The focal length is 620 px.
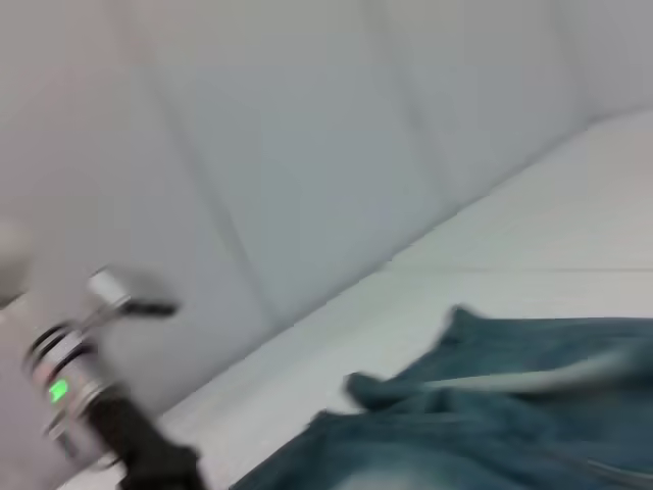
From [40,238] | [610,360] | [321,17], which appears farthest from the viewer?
[321,17]

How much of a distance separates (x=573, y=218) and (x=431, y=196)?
1.081ft

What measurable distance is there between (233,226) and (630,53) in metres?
0.79

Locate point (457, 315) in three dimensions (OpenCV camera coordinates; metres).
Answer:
(0.130, 0.072, 0.646)

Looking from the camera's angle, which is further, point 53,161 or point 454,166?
point 454,166

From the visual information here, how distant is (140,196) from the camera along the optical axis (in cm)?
91.9

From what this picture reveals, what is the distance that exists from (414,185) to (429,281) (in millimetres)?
276

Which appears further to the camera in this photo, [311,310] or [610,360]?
[311,310]

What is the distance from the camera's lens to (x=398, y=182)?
3.596 feet

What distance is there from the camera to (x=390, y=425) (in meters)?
0.54

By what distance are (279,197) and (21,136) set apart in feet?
1.24

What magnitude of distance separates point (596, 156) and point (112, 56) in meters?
0.79

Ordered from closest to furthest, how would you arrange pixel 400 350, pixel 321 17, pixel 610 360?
pixel 610 360 < pixel 400 350 < pixel 321 17

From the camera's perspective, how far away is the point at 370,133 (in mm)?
1067

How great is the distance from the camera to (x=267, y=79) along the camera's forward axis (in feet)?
3.23

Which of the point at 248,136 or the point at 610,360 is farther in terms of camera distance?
the point at 248,136

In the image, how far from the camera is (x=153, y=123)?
92.0cm

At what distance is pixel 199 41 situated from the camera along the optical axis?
3.077 ft

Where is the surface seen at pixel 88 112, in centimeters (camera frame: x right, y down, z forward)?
(-34.6, -19.0, 88.3)

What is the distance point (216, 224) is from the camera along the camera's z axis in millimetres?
968

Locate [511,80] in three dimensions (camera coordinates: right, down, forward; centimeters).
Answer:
(33.9, -31.6, 117.7)

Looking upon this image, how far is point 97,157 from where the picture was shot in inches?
35.08

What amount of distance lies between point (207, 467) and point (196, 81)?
0.56m
